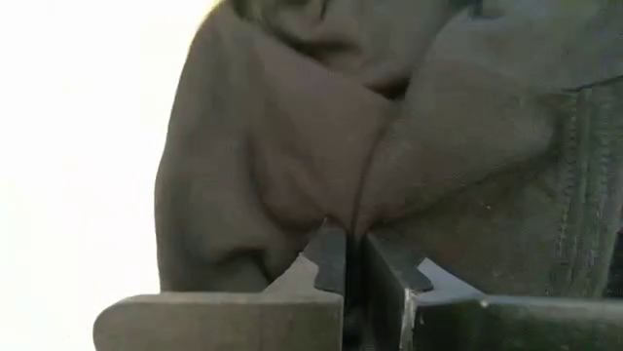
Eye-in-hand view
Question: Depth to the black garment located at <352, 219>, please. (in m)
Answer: 0.096

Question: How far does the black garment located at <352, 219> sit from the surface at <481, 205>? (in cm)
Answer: 3.9

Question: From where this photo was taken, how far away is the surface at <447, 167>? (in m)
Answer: 0.090

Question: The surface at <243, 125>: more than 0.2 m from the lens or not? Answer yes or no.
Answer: No

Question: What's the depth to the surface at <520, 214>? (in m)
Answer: 0.093

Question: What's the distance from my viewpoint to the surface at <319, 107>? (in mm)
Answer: 102

